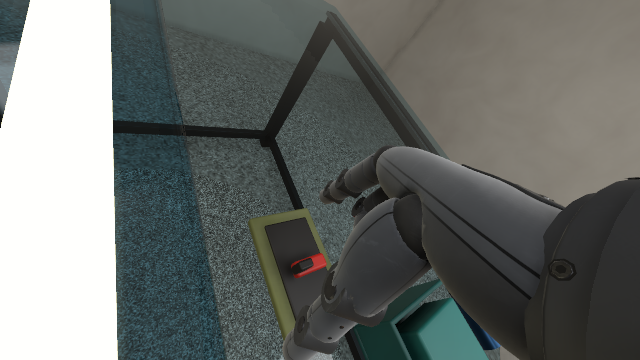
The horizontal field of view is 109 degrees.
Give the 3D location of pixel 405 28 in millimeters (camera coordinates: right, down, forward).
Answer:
(946, -1677, 2556)

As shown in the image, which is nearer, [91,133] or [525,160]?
[91,133]

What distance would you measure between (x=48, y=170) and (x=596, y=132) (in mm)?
2711

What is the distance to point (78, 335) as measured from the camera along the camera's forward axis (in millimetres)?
97

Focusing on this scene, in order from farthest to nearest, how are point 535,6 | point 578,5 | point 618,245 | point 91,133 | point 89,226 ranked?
point 535,6 → point 578,5 → point 91,133 → point 89,226 → point 618,245

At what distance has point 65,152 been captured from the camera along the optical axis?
0.428 feet

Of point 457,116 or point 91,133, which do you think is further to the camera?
point 457,116

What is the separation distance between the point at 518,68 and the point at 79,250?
2819mm

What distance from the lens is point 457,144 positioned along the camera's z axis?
241.1 centimetres

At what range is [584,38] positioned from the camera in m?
1.709

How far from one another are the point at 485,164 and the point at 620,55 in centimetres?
106.7

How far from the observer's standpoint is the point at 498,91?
211.9 cm

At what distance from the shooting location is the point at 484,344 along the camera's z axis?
306 mm

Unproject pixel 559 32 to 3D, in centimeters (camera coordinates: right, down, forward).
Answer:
(187.0, -115.1, 180.3)

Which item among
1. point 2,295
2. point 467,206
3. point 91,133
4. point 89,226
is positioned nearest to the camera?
point 467,206

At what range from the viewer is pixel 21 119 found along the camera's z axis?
128mm

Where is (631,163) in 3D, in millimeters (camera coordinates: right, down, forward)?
(2148, -114, 1592)

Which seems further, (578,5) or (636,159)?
(578,5)

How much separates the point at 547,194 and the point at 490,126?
73.5 centimetres

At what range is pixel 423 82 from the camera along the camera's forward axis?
2.631 metres

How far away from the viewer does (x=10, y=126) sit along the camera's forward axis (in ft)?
0.407

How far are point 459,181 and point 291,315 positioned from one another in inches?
7.49

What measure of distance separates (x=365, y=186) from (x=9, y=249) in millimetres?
176
